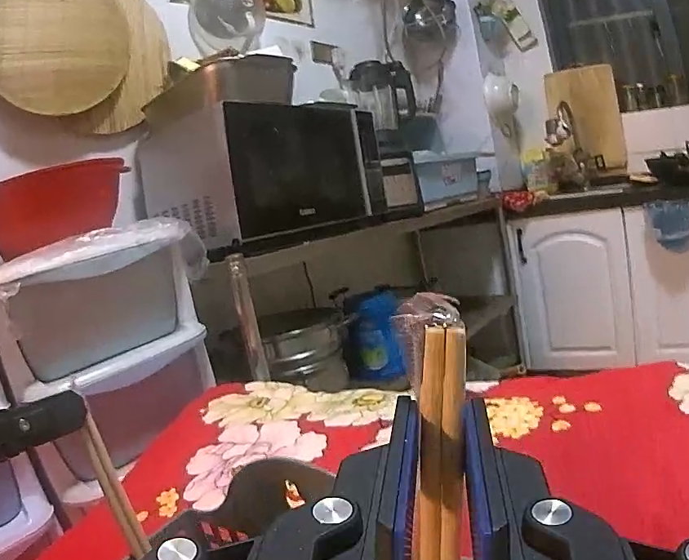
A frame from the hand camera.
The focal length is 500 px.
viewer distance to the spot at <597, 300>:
158 cm
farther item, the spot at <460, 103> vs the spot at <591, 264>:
the spot at <460, 103>
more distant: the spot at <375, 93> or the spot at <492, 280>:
the spot at <492, 280>
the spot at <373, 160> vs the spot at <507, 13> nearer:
the spot at <373, 160>
